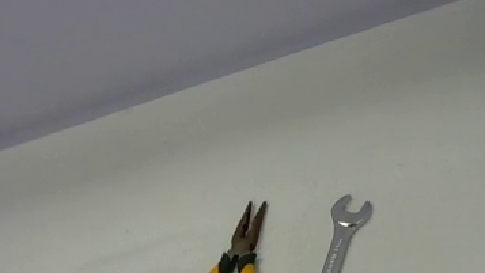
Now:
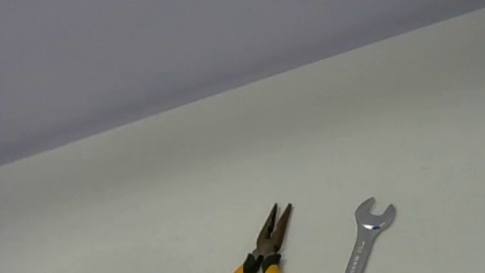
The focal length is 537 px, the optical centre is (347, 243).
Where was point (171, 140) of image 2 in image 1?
[141, 136]
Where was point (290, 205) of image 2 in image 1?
[264, 203]
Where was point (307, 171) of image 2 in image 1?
[282, 168]
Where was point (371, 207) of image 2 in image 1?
[347, 204]
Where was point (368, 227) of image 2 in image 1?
[345, 224]
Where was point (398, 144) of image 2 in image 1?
[374, 140]
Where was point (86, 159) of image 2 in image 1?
[52, 156]
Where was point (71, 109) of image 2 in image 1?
[35, 104]
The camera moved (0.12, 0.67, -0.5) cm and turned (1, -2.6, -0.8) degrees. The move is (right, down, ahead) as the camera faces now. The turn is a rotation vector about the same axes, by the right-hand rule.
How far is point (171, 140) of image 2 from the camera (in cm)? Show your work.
Match in image 1: (141, 136)
Lens distortion: small
Corrected for the turn = (141, 136) rotated by (-1, 2.6, 0.8) degrees = (171, 145)
Parallax in y = 145 - 140 = 5 px, too small to triangulate
Estimated depth ≈ 67.9 cm
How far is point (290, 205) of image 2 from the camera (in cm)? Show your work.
Match in image 1: (264, 203)
Lens distortion: small
Corrected for the turn = (264, 203) rotated by (-1, 2.6, 0.8) degrees = (289, 212)
Parallax in y = 212 - 205 = 7 px, too small to triangulate
Estimated depth ≈ 55.4 cm
